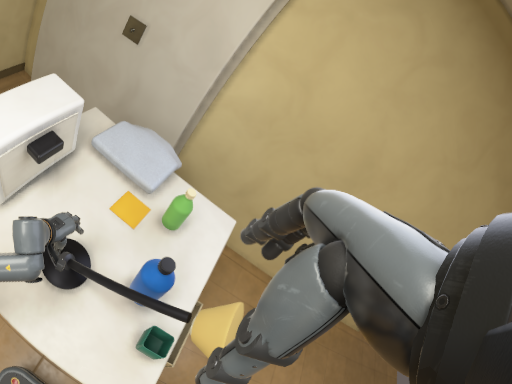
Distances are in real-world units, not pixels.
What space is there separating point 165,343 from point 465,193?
76.92 inches

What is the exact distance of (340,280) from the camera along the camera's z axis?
77mm

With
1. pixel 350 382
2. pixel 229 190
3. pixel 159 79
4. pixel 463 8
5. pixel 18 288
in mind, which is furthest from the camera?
pixel 350 382

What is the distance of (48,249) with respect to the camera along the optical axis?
433 mm

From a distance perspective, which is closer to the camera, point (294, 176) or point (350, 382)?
point (294, 176)

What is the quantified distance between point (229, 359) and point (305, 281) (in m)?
0.059

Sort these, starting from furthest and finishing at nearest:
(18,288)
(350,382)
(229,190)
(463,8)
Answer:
(350,382)
(229,190)
(463,8)
(18,288)

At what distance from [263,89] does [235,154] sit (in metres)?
0.494

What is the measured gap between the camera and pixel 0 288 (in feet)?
1.519

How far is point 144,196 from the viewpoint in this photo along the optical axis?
1031mm

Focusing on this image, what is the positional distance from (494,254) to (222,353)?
11.7 centimetres

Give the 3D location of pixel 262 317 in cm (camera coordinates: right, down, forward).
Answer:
(0.2, 4.8, 9.1)

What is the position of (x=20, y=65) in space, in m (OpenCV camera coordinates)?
(-2.512, -1.349, 1.687)

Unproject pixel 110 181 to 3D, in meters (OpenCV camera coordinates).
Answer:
(-0.608, -0.044, 0.960)

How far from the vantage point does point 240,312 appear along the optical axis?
58.3 centimetres

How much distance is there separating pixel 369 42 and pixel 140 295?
149.9 centimetres

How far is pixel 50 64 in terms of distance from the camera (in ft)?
5.252

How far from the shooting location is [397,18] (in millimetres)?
1001

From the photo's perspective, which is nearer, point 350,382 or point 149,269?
point 149,269

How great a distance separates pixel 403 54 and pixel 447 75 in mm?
296

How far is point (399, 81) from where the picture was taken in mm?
1189

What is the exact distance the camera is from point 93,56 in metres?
1.484

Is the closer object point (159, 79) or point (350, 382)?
point (159, 79)
